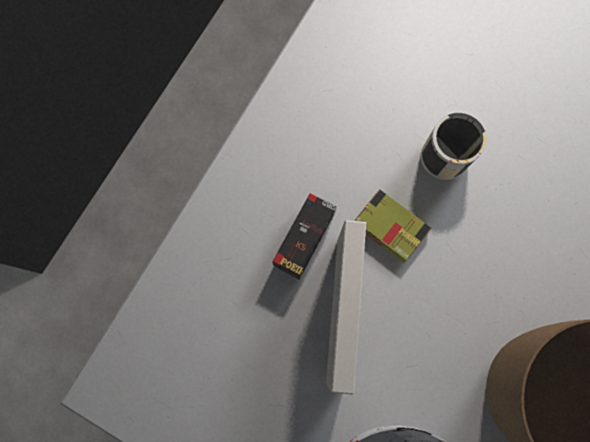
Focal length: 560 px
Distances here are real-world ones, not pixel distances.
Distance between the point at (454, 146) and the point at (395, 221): 3.2 inches
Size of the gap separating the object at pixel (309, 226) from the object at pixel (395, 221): 0.6 inches
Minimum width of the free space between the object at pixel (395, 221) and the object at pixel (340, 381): 0.4 inches
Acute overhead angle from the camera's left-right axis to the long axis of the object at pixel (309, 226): 62 deg
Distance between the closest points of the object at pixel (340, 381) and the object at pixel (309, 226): 0.5 inches
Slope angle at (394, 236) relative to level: 0 deg
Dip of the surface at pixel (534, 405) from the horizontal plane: 0 deg
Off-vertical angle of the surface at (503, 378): 3 deg
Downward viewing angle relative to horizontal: 78 deg
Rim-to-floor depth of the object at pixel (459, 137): 1.5 inches
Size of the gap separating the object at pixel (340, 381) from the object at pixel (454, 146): 3.2 inches
